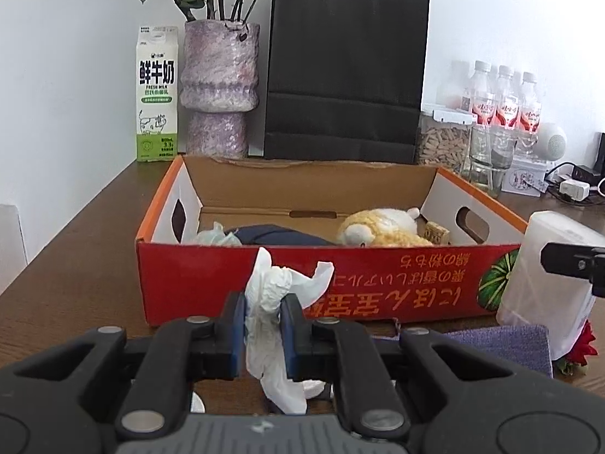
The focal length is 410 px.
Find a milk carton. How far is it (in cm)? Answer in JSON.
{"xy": [156, 92], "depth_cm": 65.9}
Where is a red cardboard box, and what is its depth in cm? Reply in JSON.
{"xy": [376, 289], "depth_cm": 28.3}
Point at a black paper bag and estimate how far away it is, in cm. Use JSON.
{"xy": [344, 70], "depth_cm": 63.0}
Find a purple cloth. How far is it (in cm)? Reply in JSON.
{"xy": [502, 344], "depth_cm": 23.3}
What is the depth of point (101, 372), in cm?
7.5
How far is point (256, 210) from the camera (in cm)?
50.0
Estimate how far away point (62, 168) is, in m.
0.815
